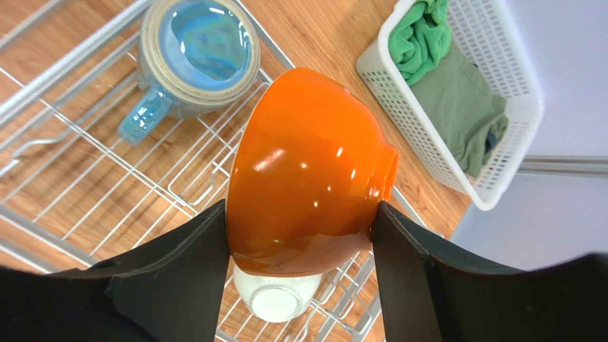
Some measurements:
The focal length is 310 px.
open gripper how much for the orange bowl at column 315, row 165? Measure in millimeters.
63 mm
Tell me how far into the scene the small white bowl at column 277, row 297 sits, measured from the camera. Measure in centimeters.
30.8 cm
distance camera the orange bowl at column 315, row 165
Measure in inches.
4.7 in
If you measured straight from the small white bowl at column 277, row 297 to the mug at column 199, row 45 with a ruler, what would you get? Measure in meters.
0.240 m
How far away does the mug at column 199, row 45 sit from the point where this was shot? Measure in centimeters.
21.4 cm
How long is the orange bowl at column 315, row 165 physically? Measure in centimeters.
9.3 cm
